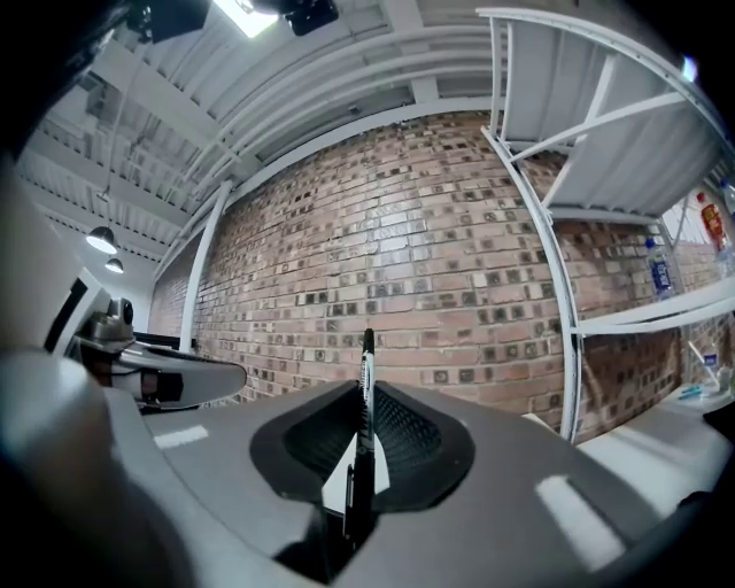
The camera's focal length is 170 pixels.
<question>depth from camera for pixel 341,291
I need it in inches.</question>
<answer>I'd estimate 27.9 in.</answer>
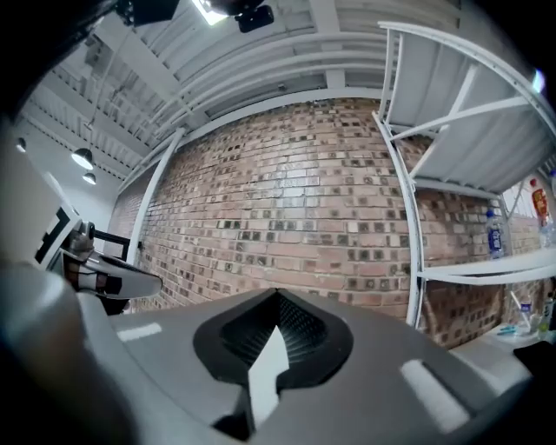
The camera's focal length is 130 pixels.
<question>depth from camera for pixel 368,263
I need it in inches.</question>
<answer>I'd estimate 19.1 in.</answer>
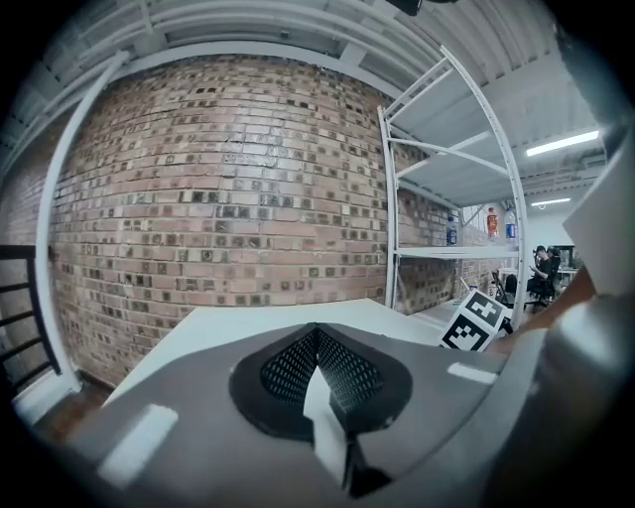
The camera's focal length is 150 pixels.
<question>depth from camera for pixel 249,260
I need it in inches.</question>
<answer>I'd estimate 23.1 in.</answer>
